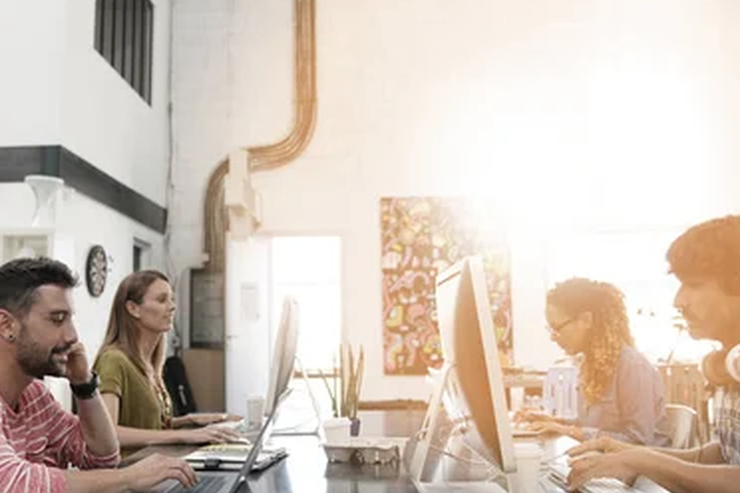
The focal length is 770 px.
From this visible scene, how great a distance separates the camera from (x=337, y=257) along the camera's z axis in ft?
25.4

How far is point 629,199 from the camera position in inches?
280

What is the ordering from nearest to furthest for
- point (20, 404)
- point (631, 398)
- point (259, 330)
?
point (20, 404) < point (631, 398) < point (259, 330)

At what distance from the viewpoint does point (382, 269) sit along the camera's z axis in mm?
7055

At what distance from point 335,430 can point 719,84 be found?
6.62m

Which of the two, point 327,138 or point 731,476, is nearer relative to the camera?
point 731,476

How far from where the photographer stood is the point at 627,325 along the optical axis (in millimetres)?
2732

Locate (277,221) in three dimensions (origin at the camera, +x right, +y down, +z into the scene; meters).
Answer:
(-0.86, -0.23, 7.12)

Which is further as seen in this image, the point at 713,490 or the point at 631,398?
the point at 631,398

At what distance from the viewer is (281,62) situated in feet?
24.2

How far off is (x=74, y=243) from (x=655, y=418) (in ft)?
13.3

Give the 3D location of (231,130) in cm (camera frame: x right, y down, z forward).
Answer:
(-132, -111, 731)

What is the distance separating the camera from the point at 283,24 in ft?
24.3

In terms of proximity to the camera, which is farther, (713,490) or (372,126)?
(372,126)

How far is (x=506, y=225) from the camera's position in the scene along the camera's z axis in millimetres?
7081

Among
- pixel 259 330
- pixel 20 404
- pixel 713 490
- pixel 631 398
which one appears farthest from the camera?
pixel 259 330

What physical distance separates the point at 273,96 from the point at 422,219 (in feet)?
6.06

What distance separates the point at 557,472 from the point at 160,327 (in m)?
1.45

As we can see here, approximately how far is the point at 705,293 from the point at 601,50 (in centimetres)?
622

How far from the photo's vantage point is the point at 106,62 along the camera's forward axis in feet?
19.5

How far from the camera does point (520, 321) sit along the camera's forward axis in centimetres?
703

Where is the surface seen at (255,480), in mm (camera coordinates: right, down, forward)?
(-246, 501, 1639)

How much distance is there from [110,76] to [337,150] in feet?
7.14
